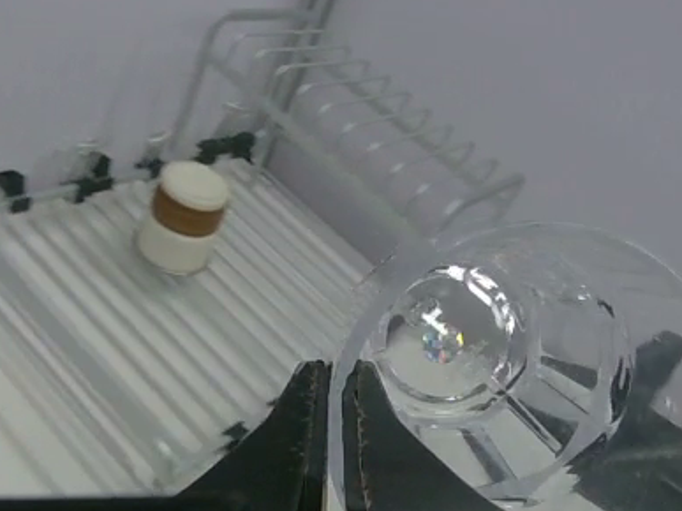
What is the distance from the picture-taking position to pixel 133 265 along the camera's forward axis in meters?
0.703

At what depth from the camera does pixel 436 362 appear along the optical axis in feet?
0.646

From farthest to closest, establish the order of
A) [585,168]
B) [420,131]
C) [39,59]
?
[420,131] > [585,168] > [39,59]

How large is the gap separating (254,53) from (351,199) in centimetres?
21.8

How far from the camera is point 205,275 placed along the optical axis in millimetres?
735

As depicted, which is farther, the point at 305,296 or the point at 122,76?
the point at 305,296

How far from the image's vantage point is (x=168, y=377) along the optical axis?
2.016ft

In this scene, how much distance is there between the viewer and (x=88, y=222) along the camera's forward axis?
2.379 ft

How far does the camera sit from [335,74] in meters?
0.883

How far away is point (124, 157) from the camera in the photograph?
792mm

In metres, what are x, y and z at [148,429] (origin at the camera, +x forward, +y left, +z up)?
(0.552, 0.157, -0.142)

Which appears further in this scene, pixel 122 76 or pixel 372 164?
pixel 372 164

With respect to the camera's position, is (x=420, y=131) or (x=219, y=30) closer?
(x=219, y=30)

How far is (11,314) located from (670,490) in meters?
0.573

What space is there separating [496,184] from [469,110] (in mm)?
90

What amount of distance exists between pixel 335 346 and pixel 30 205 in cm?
33.0

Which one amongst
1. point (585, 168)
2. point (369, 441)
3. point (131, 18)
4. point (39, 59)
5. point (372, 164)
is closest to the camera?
point (369, 441)

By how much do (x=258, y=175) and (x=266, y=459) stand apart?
83.0cm

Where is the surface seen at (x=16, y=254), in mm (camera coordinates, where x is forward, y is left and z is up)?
(653, 311, 1)

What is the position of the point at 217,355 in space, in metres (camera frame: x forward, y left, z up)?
(0.658, 0.119, -0.096)

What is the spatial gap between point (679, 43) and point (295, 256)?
457 millimetres

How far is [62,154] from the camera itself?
27.93 inches

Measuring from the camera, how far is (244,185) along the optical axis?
89.6cm
